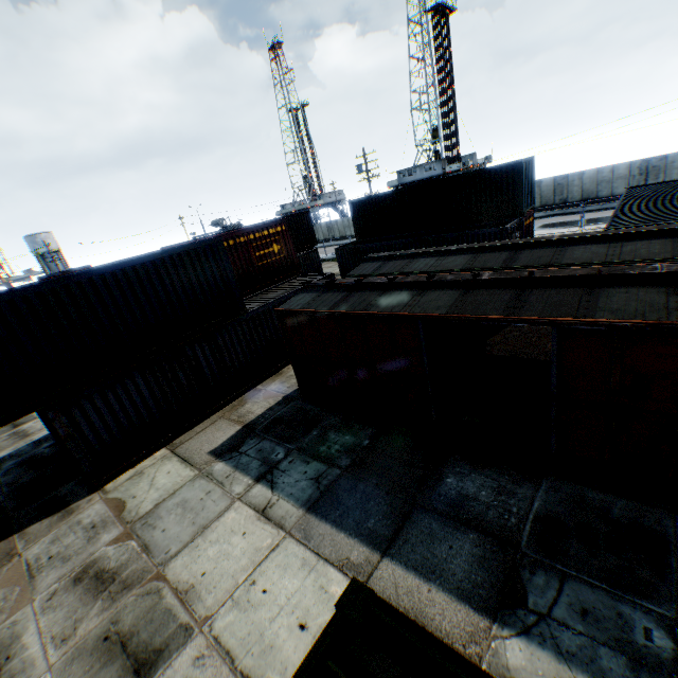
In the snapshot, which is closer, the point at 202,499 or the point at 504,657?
the point at 504,657

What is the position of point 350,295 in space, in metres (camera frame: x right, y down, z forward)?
(0.32, -1.28, 9.88)

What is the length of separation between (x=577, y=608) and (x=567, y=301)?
4872mm

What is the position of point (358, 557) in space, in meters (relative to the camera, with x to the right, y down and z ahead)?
(0.37, 4.17, 6.46)

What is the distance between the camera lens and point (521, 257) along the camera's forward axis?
9531 millimetres

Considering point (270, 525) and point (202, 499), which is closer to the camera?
point (270, 525)

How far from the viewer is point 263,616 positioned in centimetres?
590

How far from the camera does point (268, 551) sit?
23.0 ft

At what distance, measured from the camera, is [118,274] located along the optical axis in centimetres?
1005

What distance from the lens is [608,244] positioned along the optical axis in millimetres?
8609

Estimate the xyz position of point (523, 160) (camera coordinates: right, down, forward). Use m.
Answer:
(10.03, -9.68, 18.39)

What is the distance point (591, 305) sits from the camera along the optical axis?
589 cm

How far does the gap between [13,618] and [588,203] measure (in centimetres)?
4682

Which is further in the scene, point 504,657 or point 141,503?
point 141,503

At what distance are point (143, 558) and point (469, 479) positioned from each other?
7469 millimetres

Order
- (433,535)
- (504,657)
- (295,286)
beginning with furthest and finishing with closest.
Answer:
(295,286)
(433,535)
(504,657)

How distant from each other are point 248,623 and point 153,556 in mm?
3086

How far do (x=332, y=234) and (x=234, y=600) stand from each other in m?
56.0

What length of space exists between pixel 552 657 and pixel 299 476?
5.80 m

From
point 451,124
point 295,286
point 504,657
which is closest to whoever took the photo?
point 504,657

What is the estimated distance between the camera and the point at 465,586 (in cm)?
561

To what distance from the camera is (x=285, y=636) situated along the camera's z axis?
18.2 feet

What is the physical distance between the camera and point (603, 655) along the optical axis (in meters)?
4.50
